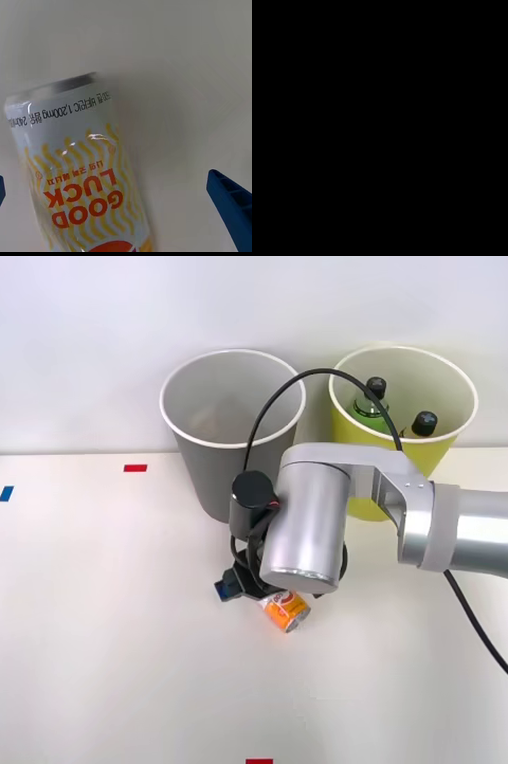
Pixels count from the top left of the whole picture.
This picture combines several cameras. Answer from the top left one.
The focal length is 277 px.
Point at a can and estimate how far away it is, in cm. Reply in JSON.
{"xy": [82, 205], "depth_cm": 12.1}
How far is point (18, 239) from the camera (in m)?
0.17
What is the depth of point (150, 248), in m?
0.14
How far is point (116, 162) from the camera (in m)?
0.13
